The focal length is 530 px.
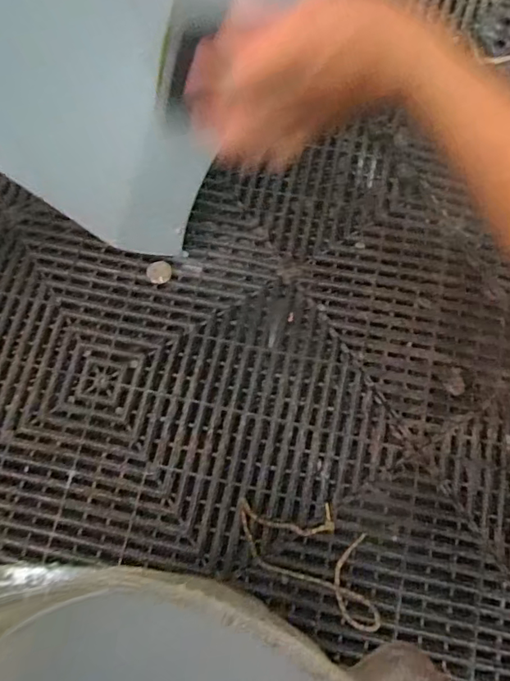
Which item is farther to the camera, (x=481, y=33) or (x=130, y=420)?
(x=481, y=33)

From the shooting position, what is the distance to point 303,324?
50.4 cm

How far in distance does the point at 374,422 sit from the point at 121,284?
0.888 feet

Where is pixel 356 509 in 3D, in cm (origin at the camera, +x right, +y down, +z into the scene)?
(8.6, 14.3, 45.2)

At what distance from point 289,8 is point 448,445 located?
14.01 inches

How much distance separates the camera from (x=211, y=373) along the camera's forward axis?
1.609 feet

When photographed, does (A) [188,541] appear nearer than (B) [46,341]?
Yes

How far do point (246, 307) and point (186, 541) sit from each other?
0.216 meters

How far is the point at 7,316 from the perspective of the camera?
500 millimetres

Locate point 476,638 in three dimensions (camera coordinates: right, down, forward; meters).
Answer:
(0.175, 0.235, 0.421)

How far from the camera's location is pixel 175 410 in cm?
47.6

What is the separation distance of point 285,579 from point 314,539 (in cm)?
3.9

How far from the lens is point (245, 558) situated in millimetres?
442

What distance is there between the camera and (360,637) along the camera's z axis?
0.421 metres

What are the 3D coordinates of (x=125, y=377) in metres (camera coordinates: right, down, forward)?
(-0.118, 0.033, 0.485)

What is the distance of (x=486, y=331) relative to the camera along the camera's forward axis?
495mm

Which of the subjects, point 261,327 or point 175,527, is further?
point 261,327

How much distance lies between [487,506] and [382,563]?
101mm

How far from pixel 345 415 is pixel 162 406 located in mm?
164

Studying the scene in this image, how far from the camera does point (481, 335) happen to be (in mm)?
494

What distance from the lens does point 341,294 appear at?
51.1cm
